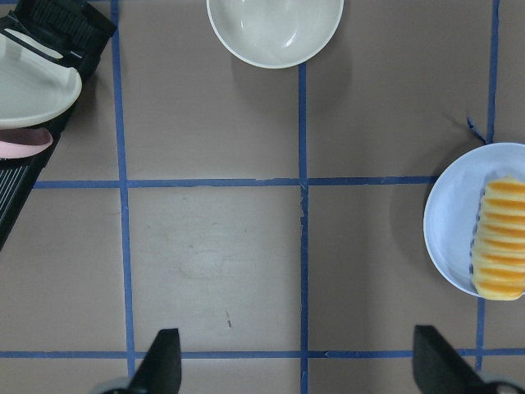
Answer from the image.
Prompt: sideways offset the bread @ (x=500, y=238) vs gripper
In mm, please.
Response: 274 mm right

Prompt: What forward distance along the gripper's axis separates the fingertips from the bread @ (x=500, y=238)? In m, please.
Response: 0.305 m

